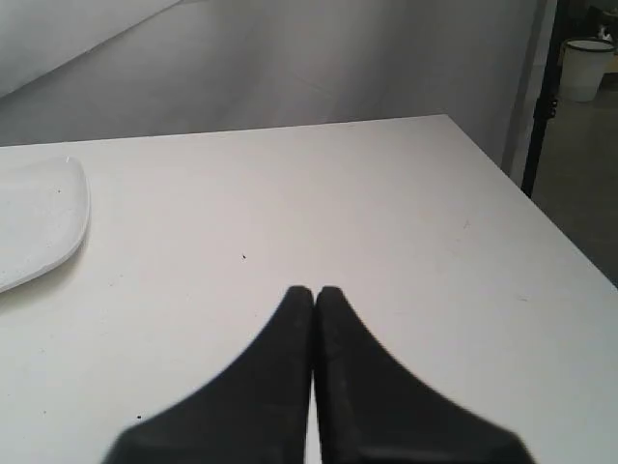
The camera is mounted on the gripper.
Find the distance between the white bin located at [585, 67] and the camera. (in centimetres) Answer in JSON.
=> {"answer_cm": 254.8}
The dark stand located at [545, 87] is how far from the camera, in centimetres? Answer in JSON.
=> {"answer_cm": 90.5}
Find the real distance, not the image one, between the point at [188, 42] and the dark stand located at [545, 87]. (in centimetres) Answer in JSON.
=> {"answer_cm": 66.0}
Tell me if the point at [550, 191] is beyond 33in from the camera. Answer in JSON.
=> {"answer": true}
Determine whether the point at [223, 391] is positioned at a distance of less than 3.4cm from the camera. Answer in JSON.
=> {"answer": false}
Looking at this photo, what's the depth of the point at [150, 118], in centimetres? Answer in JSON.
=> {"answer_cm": 89.2}
